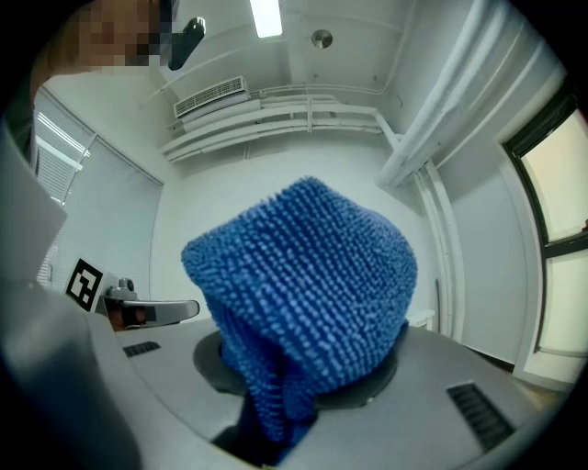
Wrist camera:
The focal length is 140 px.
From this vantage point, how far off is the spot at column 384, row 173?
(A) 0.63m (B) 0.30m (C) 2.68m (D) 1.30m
(D) 1.30m

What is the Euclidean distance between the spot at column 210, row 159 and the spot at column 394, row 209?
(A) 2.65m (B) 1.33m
(A) 2.65m

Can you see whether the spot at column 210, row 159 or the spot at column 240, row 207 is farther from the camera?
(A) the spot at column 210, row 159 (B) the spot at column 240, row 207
(A) the spot at column 210, row 159

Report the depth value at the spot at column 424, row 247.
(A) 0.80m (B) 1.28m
(B) 1.28m

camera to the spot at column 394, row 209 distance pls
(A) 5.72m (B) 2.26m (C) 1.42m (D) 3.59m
(C) 1.42m

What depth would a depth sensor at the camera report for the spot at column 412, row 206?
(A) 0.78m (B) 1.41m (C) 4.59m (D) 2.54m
(B) 1.41m

